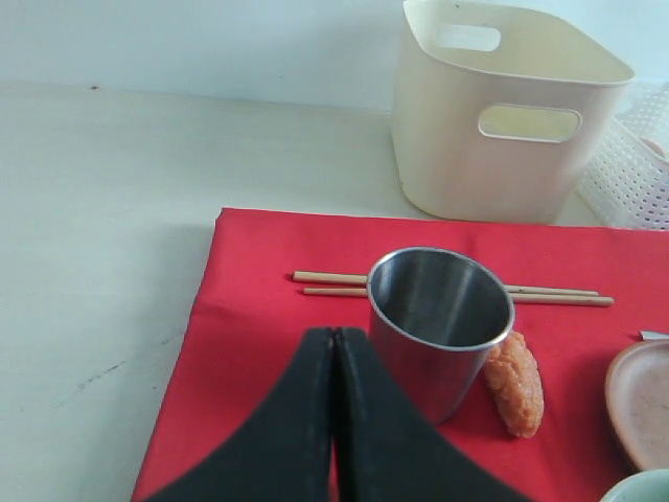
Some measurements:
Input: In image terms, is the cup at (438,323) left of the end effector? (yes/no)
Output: no
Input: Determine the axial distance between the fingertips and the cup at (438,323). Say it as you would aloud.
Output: one hundred seventy-seven millimetres
